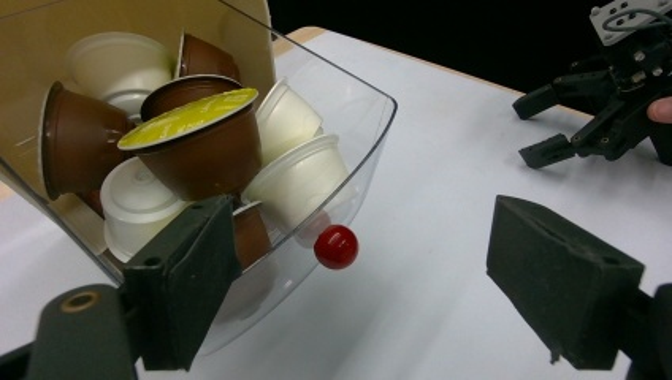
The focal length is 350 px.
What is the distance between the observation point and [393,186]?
0.318 metres

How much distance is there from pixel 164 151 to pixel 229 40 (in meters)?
0.105

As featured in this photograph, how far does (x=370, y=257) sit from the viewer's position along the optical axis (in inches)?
10.54

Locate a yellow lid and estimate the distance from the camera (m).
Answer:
(190, 119), 0.116 m

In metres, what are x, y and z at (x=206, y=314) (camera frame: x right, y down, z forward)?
(-0.030, 0.029, 0.079)

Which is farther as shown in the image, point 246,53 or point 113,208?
point 246,53

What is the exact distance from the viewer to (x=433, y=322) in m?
0.233

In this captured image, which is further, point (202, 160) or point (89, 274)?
point (89, 274)

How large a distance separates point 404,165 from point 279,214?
0.219 metres

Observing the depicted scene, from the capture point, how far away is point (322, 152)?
14.3 cm

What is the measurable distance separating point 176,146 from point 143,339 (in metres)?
0.067

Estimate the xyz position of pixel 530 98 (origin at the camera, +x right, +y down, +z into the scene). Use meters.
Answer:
(0.205, -0.097, 0.362)

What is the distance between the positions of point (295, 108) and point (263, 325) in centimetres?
15.3

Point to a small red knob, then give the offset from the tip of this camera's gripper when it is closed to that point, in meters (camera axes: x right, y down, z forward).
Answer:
(336, 246), offset (-0.009, 0.014, 0.018)

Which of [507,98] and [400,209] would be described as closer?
[400,209]

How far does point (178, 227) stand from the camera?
0.077 m

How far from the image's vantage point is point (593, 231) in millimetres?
279

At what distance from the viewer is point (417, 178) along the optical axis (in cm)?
32.5

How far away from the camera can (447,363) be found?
21.5 centimetres
